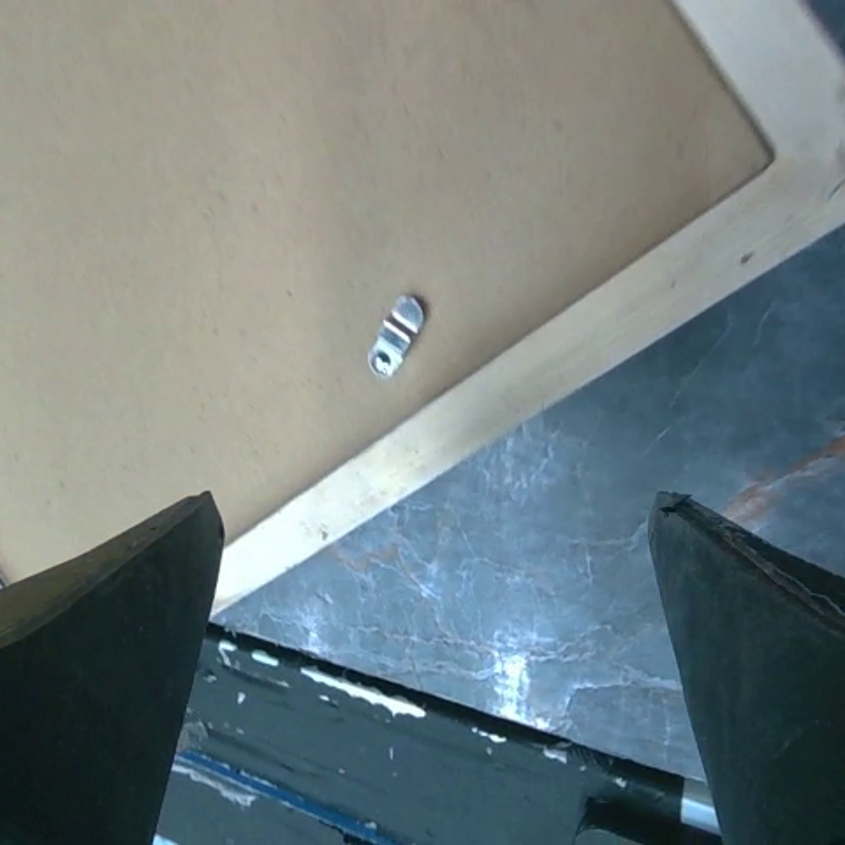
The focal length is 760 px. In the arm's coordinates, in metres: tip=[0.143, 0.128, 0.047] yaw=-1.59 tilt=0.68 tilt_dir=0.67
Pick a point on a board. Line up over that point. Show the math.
Board: at (101, 206)
Going straight down, the gripper lands at: (513, 438)
Error right in the picture ≈ -0.130 m
Error up in the picture ≈ 0.049 m
Picture right, in the arm's axes = (cos(yaw), sin(yaw)) = (cos(-1.59), sin(-1.59)) = (-0.019, -1.000)
Picture up, in the arm's axes = (-sin(yaw), cos(yaw)) = (1.000, -0.019)
Move = error right × picture right + error up × picture up = -0.130 × (-0.019, -1.000) + 0.049 × (1.000, -0.019) = (0.051, 0.129) m
Target = tip + move = (0.143, 0.128) + (0.051, 0.129) = (0.194, 0.257) m
Length of the move = √(0.051² + 0.129²) = 0.139 m
Lined up to begin with (within 0.02 m)? 0.139 ≥ 0.02, so no
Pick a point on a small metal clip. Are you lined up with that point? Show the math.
Small metal clip: at (405, 317)
Going straight down, the gripper lands at: (513, 438)
Error right in the picture ≈ -0.030 m
Error up in the picture ≈ 0.026 m
Picture right, in the arm's axes = (cos(yaw), sin(yaw)) = (cos(-1.59), sin(-1.59)) = (-0.019, -1.000)
Picture up, in the arm's axes = (-sin(yaw), cos(yaw)) = (1.000, -0.019)
Move = error right × picture right + error up × picture up = -0.030 × (-0.019, -1.000) + 0.026 × (1.000, -0.019) = (0.027, 0.030) m
Target = tip + move = (0.143, 0.128) + (0.027, 0.030) = (0.170, 0.158) m
Length of the move = √(0.027² + 0.030²) = 0.040 m
Lined up (within 0.02 m)? 0.040 ≥ 0.02, so no
